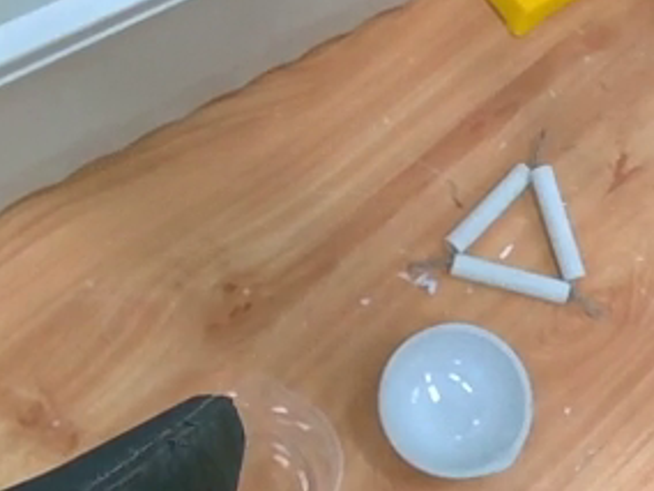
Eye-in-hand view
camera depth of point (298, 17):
0.425 metres.
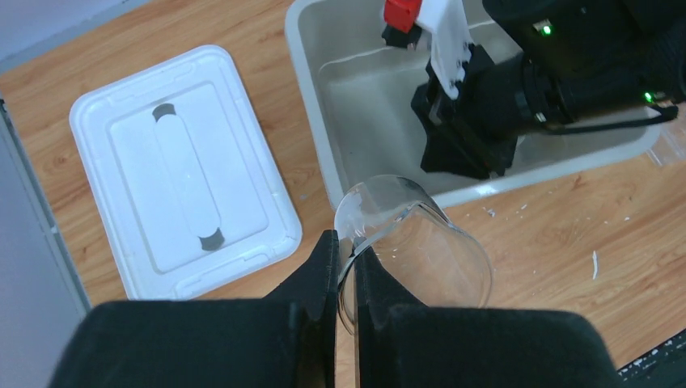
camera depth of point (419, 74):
0.452 metres.
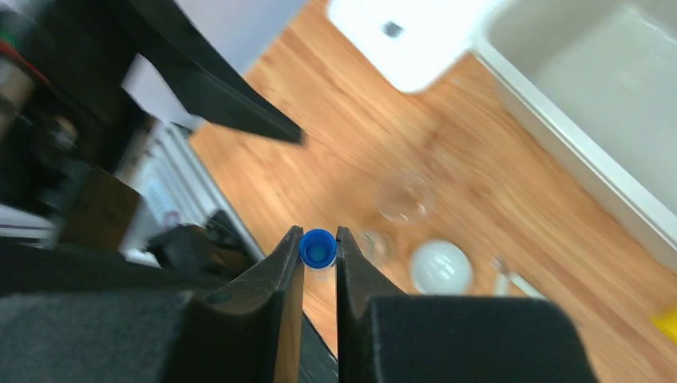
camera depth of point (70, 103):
0.139 metres.
